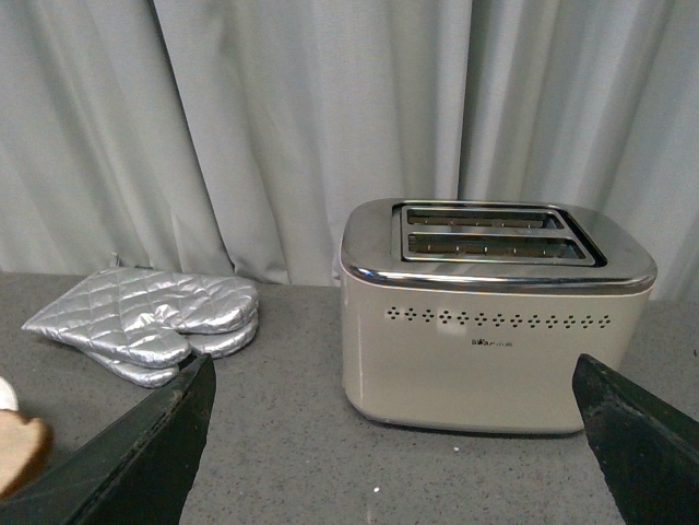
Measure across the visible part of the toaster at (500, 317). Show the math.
Real size ~ 23.1 cm
Edge pixels: (342, 312), (636, 322)
Size in pixels = sqrt((636 - 342)**2 + (322 - 312)**2) = 294 px
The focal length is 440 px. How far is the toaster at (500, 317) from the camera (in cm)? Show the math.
Depth = focal length * real size / size in pixels = 440 * 23.1 / 294 = 34.6 cm
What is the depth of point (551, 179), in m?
0.574
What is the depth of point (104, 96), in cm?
51.4
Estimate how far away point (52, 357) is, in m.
0.510
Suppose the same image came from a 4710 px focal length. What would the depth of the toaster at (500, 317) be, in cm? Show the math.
Depth = focal length * real size / size in pixels = 4710 * 23.1 / 294 = 370.1 cm
